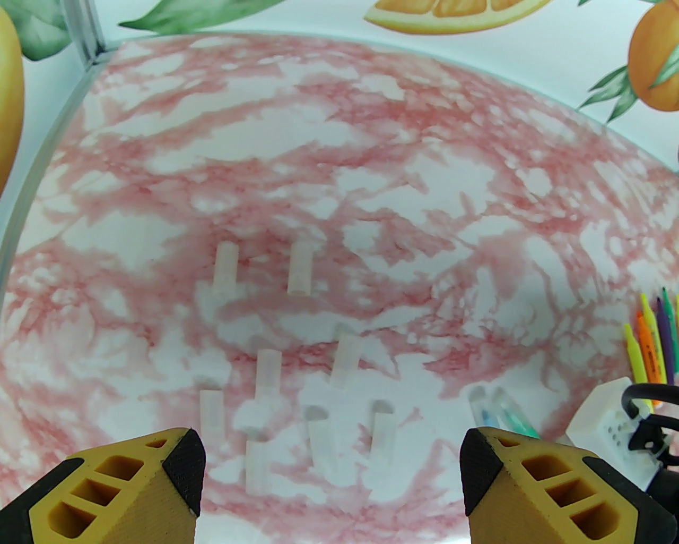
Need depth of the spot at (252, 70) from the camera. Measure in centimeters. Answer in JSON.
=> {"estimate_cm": 31.8}
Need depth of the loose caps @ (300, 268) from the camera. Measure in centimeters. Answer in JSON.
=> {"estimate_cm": 24.8}
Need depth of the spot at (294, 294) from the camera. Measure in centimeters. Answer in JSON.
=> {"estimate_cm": 24.3}
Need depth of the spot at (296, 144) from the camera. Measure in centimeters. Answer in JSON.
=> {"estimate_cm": 28.9}
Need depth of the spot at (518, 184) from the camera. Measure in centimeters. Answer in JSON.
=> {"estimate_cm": 31.4}
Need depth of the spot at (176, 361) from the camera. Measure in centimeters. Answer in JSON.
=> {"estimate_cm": 21.7}
